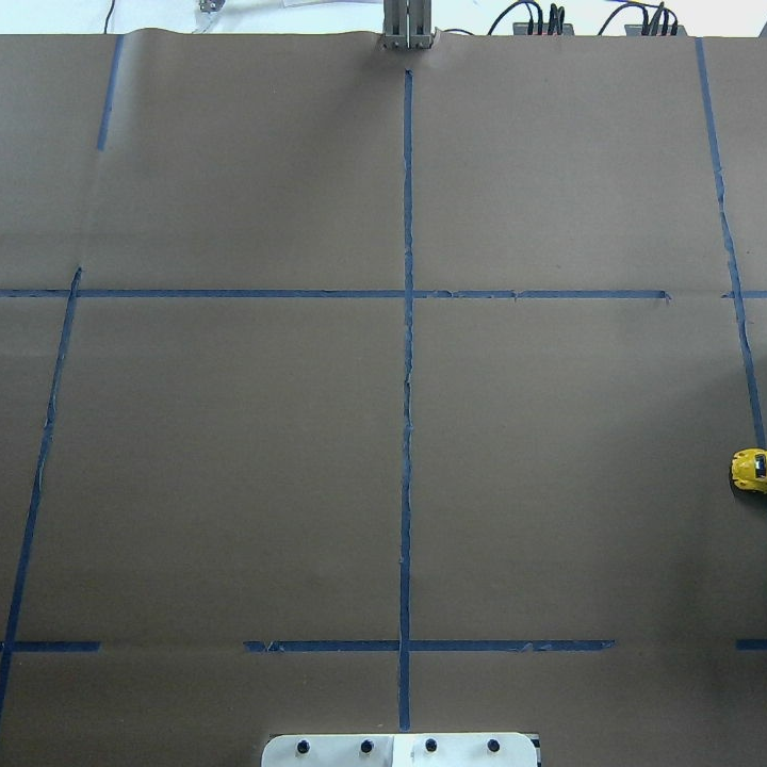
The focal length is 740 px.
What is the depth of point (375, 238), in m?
0.93
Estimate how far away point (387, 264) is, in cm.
91.0
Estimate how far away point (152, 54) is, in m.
1.02
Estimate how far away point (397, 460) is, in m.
0.82
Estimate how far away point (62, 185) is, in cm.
94.4
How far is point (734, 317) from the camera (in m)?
0.89
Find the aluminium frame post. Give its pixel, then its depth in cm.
(406, 23), 99.0 cm
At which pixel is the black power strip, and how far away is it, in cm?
(667, 23), 112.8 cm
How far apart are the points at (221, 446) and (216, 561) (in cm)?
12.5
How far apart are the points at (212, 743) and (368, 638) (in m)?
0.18
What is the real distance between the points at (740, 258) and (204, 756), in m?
0.82
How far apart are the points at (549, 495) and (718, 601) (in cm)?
20.2
